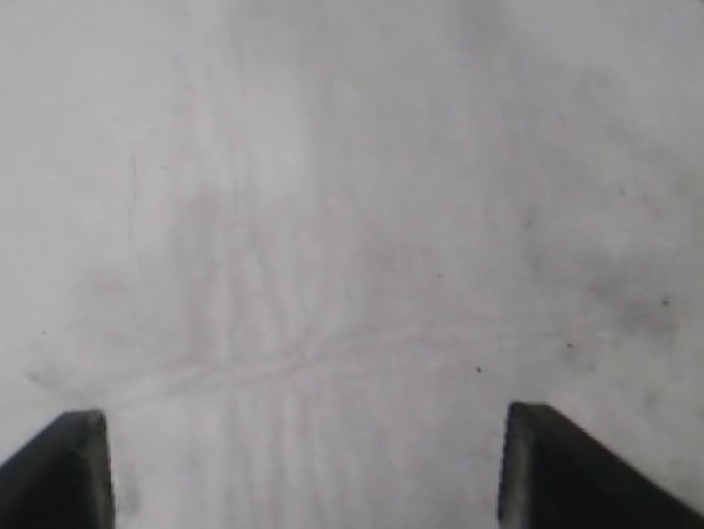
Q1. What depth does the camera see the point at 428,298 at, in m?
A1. 0.237 meters.

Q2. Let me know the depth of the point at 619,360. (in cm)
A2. 23.7 centimeters.

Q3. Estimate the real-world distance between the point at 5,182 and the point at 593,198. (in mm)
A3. 179 millimeters.

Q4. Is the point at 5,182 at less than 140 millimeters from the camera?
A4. No.

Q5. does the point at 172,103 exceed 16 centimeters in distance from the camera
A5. Yes.

